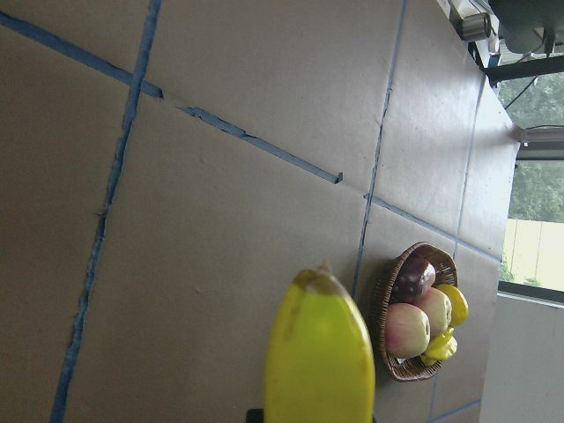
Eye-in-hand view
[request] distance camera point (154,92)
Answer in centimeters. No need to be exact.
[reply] 35
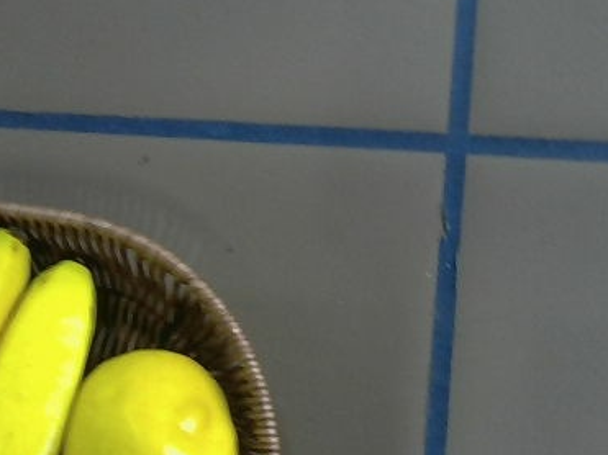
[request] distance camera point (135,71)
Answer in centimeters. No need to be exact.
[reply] 40
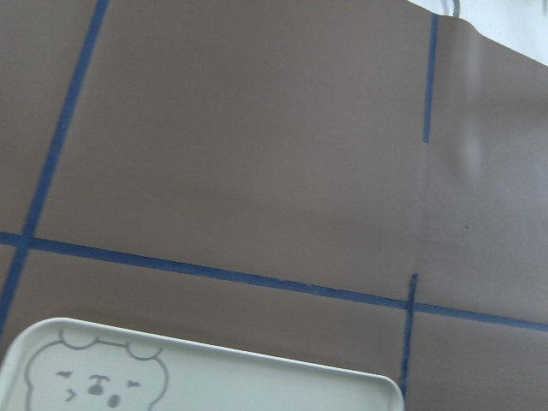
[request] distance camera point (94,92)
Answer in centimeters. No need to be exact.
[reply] 37
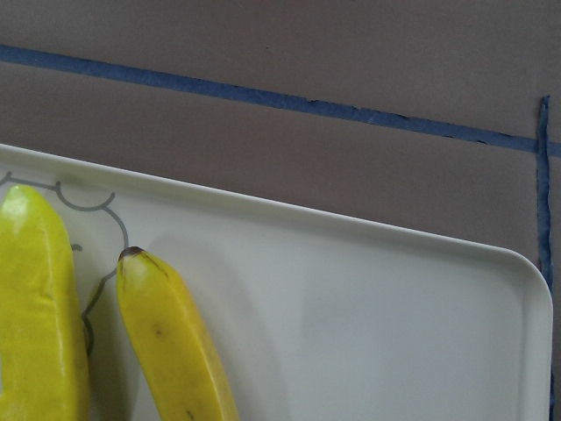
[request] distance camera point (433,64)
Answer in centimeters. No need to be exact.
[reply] 28
